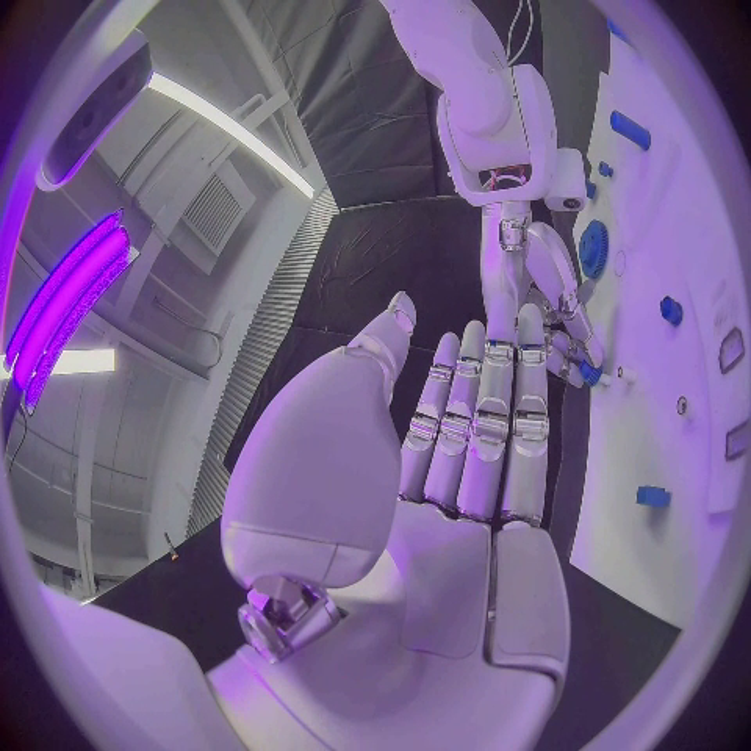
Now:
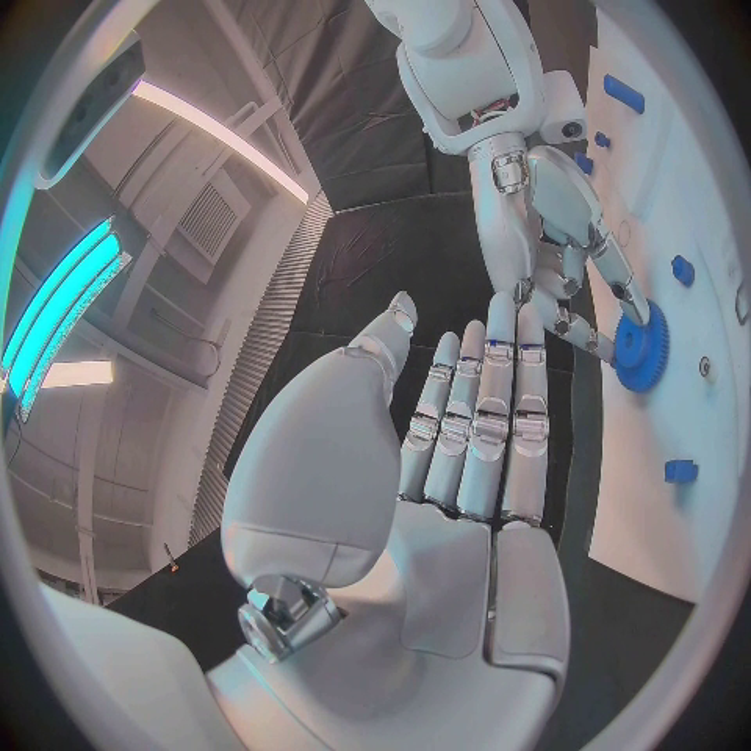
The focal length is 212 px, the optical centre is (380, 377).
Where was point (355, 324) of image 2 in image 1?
[357, 323]
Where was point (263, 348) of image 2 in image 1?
[265, 341]
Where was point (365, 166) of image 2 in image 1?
[371, 165]
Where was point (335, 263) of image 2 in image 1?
[339, 261]
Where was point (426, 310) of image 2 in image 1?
[425, 311]
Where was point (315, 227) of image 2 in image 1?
[320, 223]
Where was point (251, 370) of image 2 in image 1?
[253, 363]
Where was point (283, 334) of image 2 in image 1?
[286, 328]
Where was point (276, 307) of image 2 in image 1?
[279, 301]
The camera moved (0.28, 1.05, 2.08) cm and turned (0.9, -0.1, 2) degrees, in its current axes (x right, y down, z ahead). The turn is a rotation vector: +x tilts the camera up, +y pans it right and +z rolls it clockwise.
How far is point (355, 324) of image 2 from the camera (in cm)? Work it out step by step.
Match in image 1: (357, 323)
Lens distortion: too large to triangulate
Estimated depth ≈ 97.9 cm
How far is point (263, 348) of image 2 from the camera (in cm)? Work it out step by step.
Match in image 1: (265, 341)
Lens distortion: too large to triangulate
Estimated depth ≈ 126.5 cm
